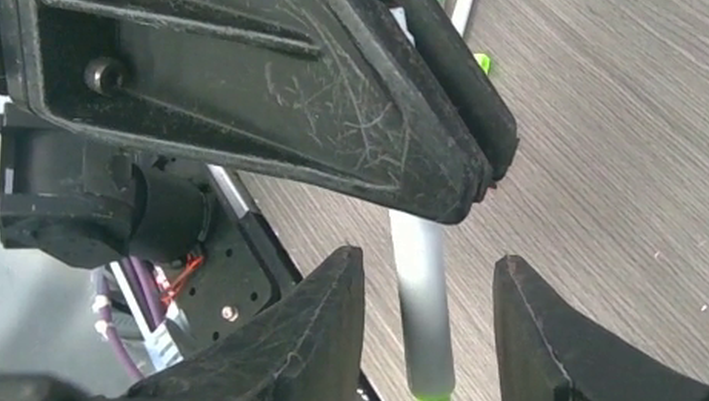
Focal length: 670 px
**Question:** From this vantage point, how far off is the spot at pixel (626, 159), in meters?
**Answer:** The estimated depth of the spot at pixel (626, 159) from the camera is 0.345 m.

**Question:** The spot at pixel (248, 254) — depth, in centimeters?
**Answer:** The distance between the lens and the spot at pixel (248, 254) is 46.6 cm.

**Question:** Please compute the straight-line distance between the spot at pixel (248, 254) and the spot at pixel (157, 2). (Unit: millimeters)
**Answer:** The direct distance between the spot at pixel (248, 254) and the spot at pixel (157, 2) works out to 353 mm.

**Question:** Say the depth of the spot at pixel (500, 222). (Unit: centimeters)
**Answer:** The depth of the spot at pixel (500, 222) is 37.8 cm.

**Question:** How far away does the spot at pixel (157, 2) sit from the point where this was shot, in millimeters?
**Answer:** Relative to the camera, the spot at pixel (157, 2) sits at a depth of 121 mm.

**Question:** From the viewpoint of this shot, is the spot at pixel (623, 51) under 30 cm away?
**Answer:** No

